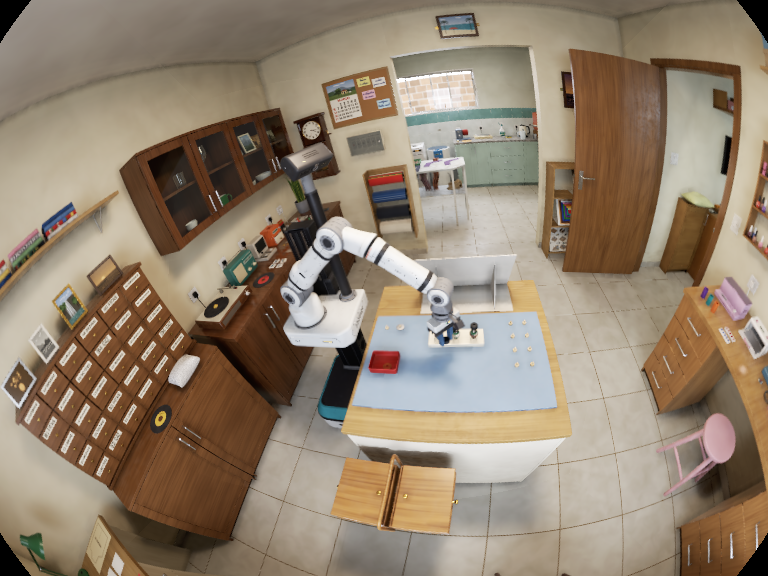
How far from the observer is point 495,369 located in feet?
2.98

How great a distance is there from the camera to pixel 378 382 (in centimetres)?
98.2

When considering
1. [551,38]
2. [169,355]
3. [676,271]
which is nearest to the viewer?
[169,355]

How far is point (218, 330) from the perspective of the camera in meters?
1.47

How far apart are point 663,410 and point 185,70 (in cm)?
417.7

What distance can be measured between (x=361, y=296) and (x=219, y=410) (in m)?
1.05

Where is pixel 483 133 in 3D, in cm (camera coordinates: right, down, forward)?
(184.5, -286.5, 430.8)

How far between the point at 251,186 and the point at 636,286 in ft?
11.86

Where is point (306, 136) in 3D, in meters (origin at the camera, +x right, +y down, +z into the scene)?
(-0.777, -1.518, 2.390)

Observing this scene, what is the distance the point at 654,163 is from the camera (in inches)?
52.88

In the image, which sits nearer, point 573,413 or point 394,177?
point 573,413

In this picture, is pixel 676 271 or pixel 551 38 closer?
pixel 551 38

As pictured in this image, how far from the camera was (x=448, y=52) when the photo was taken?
11.320 ft

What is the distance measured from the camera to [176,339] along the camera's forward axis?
4.005 ft

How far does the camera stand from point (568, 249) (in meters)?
2.18

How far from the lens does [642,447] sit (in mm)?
943

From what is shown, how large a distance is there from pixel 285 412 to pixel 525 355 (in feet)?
5.61

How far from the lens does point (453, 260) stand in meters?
1.08

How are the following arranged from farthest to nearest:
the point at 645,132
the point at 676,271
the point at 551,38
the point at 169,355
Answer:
the point at 676,271 > the point at 551,38 > the point at 645,132 > the point at 169,355

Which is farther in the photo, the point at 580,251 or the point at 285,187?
the point at 285,187

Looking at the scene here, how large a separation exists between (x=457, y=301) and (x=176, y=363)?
4.862 feet

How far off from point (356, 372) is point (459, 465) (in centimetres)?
90.9

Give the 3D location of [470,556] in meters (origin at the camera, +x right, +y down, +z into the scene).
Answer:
(0.439, 1.364, 0.866)
